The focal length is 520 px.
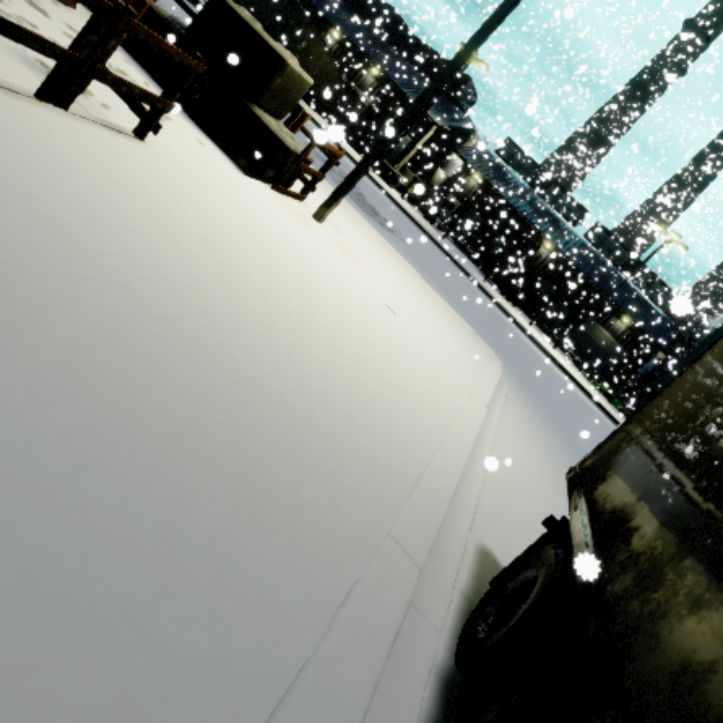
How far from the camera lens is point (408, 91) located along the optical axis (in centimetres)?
3597

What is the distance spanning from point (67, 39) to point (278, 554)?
8029mm

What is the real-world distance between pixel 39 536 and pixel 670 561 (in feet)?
8.85

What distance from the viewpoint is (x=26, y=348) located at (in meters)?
2.77

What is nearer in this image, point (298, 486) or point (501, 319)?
point (298, 486)

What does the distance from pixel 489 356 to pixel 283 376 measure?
8.89 meters

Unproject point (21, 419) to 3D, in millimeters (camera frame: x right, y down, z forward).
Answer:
(-1428, 229, 2461)

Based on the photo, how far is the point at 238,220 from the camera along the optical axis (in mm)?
6427

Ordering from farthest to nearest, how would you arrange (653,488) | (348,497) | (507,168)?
(507,168), (348,497), (653,488)

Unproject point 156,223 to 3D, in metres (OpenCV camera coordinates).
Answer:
(-1.79, -1.25, 4.75)

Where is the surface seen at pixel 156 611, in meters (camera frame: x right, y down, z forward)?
(-0.78, 0.96, 2.28)

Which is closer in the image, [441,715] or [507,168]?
[441,715]

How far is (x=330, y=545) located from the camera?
3292 mm

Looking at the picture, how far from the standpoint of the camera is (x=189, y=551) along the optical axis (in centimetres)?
257

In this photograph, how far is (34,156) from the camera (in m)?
4.12

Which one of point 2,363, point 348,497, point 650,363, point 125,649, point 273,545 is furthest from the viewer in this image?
point 650,363

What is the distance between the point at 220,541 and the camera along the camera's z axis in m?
2.72

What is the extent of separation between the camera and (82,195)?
4.20 m

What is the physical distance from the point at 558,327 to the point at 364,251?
109 feet

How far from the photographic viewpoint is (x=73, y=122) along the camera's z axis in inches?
201

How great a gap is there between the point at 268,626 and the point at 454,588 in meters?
2.18

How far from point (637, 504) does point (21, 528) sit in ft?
10.4

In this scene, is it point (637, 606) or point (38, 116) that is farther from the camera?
point (38, 116)
